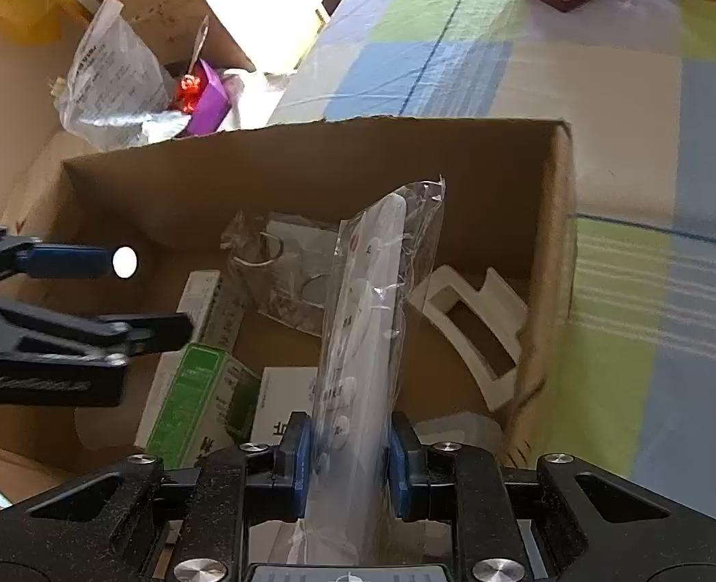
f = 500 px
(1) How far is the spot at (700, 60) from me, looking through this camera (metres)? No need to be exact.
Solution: 0.30m.
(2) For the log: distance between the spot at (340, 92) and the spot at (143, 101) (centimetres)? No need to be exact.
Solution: 75cm.
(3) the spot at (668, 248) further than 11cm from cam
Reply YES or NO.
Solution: YES.
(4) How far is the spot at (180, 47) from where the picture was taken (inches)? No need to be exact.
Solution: 40in.
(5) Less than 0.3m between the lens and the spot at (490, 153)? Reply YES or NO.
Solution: YES.
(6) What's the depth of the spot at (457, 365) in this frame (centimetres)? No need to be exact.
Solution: 27cm.
